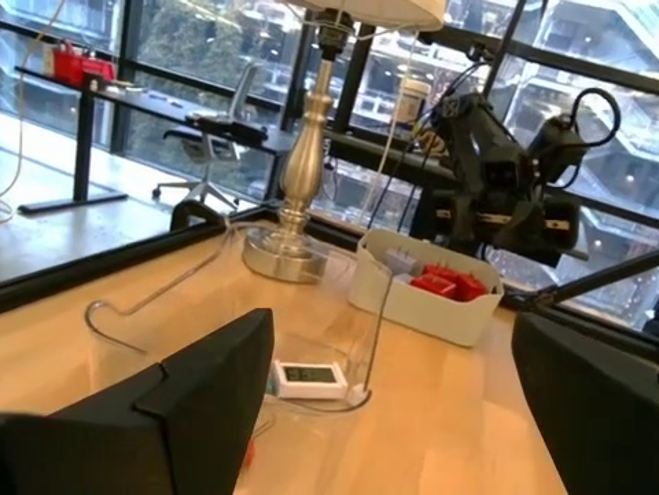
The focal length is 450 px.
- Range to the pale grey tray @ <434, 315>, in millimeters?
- approximately 556 mm
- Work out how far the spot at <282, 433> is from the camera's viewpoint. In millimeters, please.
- approximately 348 mm
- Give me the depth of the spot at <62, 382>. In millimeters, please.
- approximately 343 mm
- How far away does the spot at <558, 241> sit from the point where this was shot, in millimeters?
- approximately 527 mm
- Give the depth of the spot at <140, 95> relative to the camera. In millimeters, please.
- approximately 2545 mm
